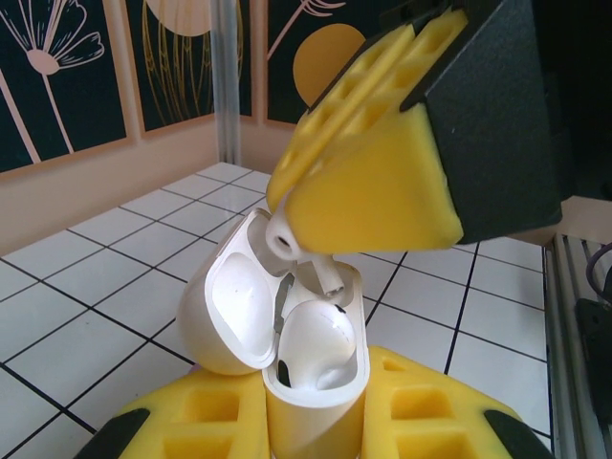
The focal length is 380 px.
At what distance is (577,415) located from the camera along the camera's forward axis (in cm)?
36.5

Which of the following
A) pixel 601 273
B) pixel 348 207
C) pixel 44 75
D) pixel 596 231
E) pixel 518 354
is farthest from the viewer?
pixel 596 231

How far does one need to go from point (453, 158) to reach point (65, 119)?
660 millimetres

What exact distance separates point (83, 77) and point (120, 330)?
411 millimetres

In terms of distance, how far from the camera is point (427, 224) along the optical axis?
8.4cm

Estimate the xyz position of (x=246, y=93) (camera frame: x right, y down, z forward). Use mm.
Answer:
(-134, -320, 871)

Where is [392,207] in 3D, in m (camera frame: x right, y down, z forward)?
(0.019, -0.005, 0.083)

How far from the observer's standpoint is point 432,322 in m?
0.467

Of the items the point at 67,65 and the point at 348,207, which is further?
the point at 67,65

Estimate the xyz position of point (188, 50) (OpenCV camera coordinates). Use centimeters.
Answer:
(-23.5, -36.9, 76.4)

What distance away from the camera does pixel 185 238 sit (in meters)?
0.606

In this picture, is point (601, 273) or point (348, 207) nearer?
point (348, 207)

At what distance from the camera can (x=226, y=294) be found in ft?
0.244

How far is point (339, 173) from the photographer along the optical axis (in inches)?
3.23

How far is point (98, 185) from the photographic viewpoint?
660 mm

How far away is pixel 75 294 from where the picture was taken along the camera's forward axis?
0.478 m

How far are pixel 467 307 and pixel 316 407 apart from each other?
0.485 m

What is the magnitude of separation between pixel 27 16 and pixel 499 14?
638 mm

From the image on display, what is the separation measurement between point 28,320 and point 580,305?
27.20 inches

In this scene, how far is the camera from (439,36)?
0.091 m

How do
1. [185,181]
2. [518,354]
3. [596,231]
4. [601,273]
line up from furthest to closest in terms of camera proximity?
[185,181] > [596,231] > [601,273] > [518,354]

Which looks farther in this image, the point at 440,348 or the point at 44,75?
the point at 44,75

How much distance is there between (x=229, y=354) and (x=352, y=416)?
25 millimetres
